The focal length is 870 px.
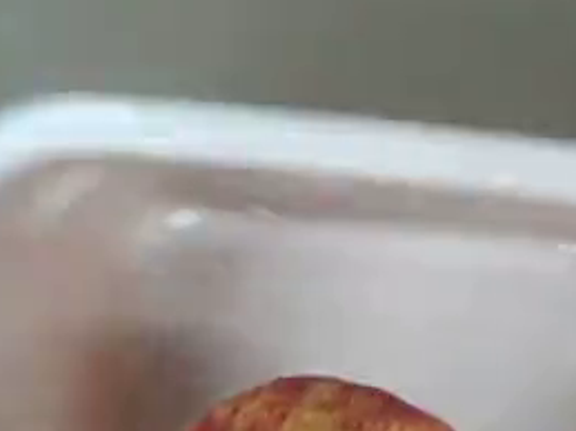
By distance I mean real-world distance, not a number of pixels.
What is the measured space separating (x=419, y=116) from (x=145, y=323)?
5.82 inches

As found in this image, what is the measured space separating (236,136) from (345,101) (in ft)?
0.47

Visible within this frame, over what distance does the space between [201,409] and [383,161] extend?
0.651 feet

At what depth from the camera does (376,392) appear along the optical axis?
143 mm

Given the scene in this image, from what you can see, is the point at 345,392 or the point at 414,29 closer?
the point at 345,392

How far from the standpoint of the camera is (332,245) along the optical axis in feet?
1.21

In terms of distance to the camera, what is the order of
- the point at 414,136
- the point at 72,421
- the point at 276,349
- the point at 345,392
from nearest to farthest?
the point at 345,392 → the point at 414,136 → the point at 72,421 → the point at 276,349

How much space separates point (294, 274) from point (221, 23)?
0.11m

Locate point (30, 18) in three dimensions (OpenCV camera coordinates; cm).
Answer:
(-11.0, -8.4, 38.4)

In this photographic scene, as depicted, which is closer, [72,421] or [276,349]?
[72,421]

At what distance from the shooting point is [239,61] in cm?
36.9

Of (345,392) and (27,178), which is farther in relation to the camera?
(27,178)

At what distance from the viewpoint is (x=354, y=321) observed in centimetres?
36.9

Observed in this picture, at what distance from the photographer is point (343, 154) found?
0.733ft

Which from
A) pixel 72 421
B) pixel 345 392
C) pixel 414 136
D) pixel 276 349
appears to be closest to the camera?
pixel 345 392

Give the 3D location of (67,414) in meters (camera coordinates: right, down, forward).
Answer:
(-0.083, 0.076, 0.330)

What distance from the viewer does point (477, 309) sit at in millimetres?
360

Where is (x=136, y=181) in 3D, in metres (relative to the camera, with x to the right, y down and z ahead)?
(-0.058, -0.013, 0.343)

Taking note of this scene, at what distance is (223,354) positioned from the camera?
14.91 inches

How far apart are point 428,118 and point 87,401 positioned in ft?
0.59

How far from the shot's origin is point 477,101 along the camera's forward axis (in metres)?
0.35

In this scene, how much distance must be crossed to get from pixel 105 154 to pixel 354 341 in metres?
0.17

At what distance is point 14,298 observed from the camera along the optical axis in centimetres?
27.4
